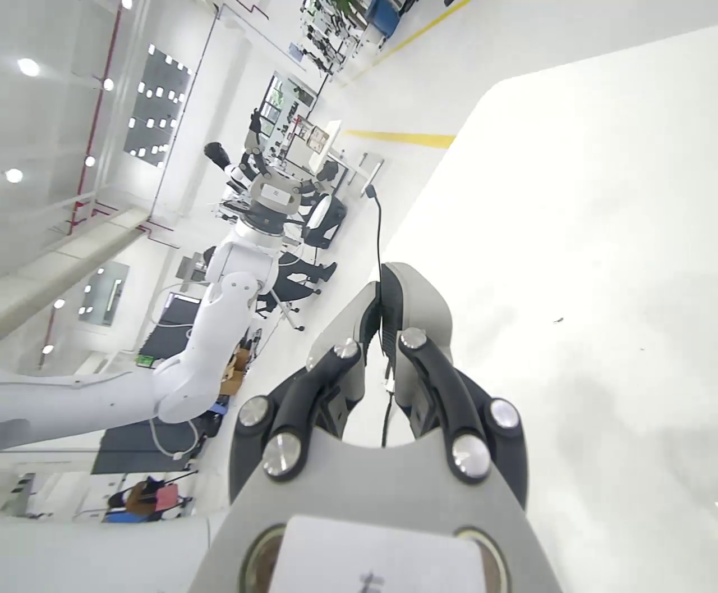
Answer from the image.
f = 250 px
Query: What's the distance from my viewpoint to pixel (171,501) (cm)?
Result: 371.5 cm.
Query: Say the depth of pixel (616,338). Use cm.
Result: 26.7 cm.
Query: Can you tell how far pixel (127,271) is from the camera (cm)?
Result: 545.9 cm.
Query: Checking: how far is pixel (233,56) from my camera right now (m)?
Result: 5.661 m.
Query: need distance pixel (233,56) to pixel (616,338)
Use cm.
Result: 822.3 cm.
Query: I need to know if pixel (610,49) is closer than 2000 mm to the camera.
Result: Yes.
